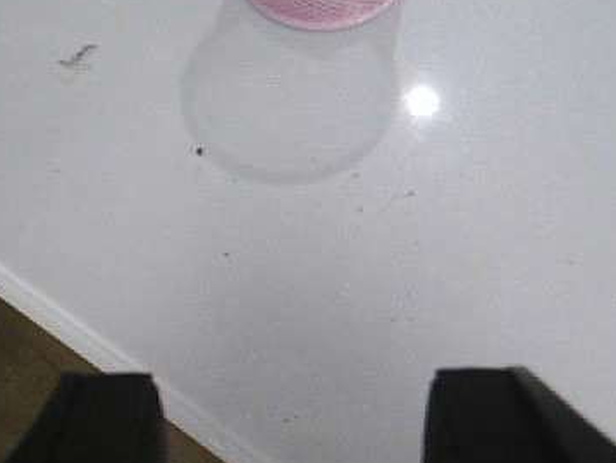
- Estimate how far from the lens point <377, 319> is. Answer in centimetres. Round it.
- 32 centimetres
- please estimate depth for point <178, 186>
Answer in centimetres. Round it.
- 34 centimetres
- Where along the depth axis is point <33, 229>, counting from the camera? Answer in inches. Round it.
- 13 inches
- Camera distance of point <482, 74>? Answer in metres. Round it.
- 0.36 metres
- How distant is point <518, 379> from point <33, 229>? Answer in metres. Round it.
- 0.27 metres
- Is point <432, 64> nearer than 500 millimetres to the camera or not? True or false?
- true
